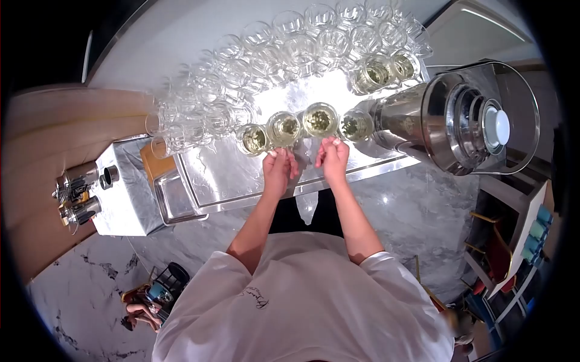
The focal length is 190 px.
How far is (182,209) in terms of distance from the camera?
2.922 ft

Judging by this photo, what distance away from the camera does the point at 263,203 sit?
41.4 cm

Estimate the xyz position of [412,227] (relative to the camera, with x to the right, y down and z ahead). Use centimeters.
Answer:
(112.2, 49.6, 127.5)

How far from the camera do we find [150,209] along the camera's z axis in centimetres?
91.2

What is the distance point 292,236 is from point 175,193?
2.404 ft

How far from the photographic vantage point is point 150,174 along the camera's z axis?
87.7 cm

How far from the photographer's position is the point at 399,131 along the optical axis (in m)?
0.41

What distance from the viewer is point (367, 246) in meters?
0.36

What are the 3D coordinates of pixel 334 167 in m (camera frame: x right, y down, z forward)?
(0.109, -0.007, 0.390)

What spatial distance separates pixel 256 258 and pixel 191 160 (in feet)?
1.29

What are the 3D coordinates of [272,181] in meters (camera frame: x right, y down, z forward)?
(-0.024, 0.023, 0.414)

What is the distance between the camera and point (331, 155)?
0.38 metres

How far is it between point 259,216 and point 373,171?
336 millimetres

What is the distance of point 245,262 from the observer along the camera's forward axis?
38.6cm

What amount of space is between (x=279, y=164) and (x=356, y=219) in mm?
213

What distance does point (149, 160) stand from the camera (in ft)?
3.31

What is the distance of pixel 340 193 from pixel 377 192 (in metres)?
1.06

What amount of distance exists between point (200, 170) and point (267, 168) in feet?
0.97
